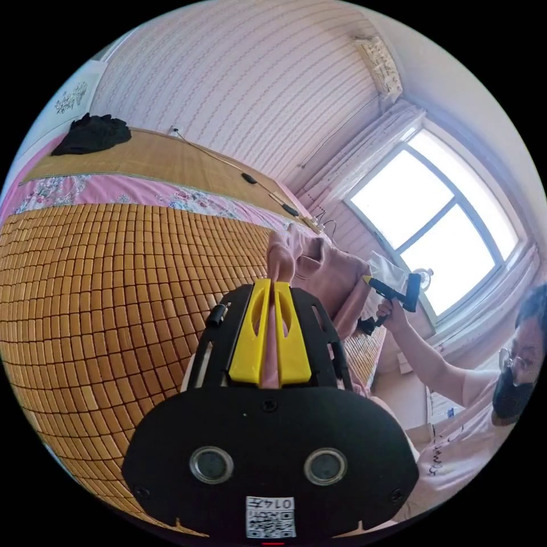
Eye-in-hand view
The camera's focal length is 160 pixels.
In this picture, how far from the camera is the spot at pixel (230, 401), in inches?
Estimated at 1.8 inches.
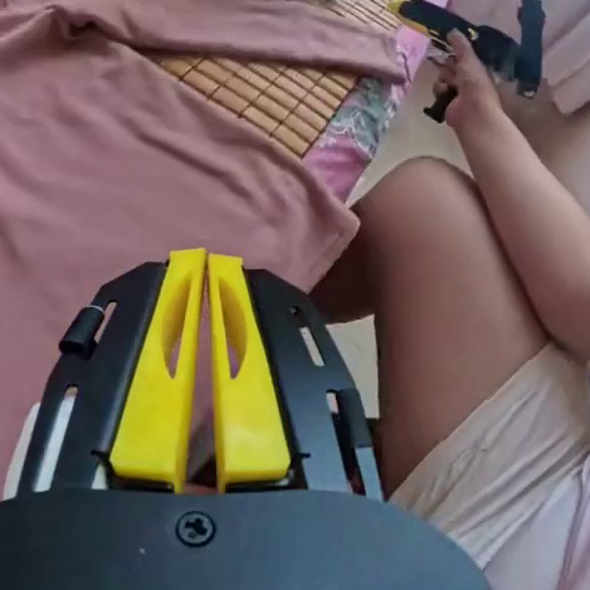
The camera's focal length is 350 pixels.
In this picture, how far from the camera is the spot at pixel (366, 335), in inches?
Estimated at 41.4 inches.
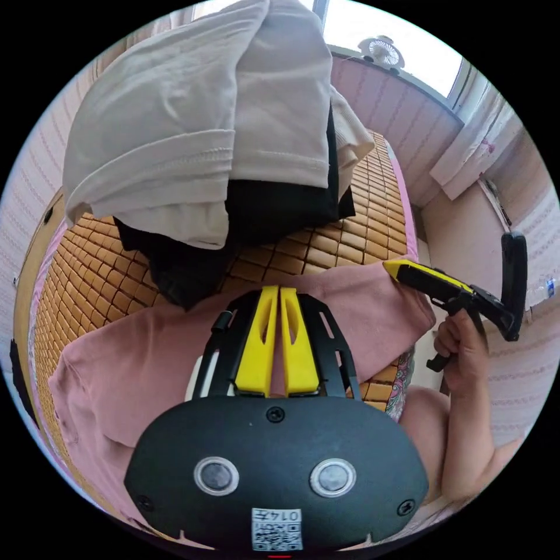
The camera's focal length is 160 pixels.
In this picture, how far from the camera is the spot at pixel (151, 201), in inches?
Estimated at 3.2 inches.
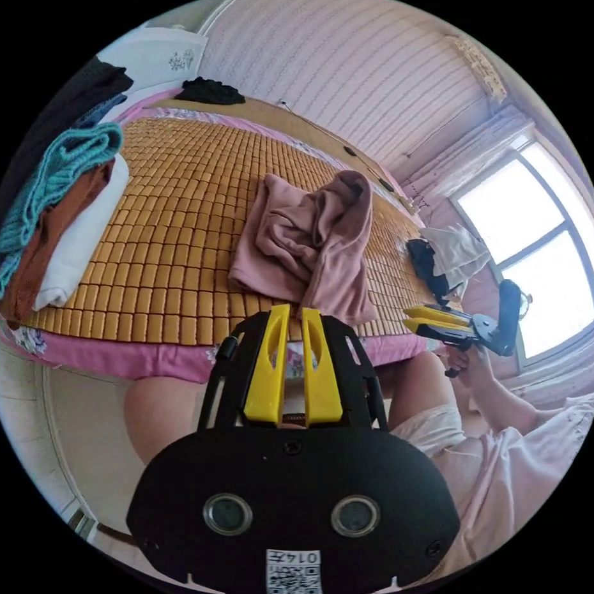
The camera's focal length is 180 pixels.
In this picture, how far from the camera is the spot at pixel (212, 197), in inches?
Estimated at 13.9 inches.
